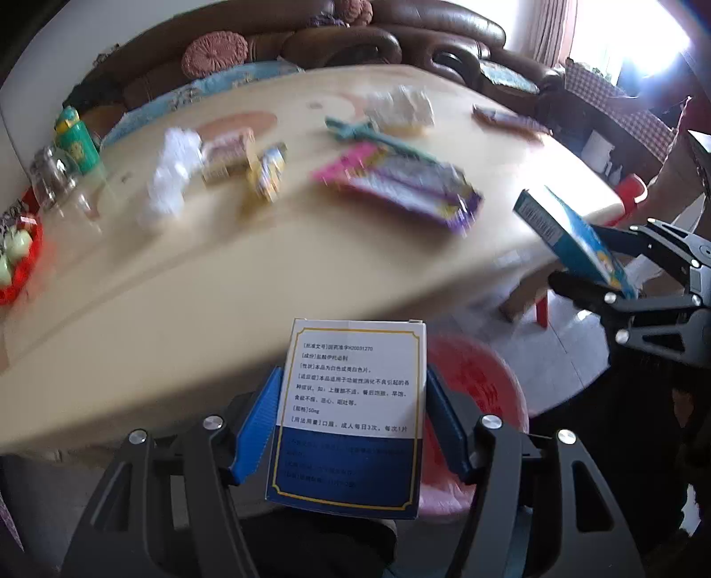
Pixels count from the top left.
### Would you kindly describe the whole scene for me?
A pale table in a living room has crumpled wrappers, plastic and other small items scattered on it. In front of it, a black gripper holds a printed box, and a second gripper on the right holds a blue box. Behind the table there is leather seating, and bright light comes in at the upper right.

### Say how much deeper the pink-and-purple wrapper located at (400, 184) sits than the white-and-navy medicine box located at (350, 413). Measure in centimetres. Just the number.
14.9

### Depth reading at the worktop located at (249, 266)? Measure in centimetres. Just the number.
20.3

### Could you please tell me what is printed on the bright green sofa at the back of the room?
The sofa at the back is actually dark brown, not bright green.

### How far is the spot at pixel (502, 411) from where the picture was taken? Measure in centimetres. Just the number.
35.6

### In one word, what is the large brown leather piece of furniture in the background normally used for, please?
Sitting

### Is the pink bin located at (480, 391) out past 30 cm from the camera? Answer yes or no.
yes

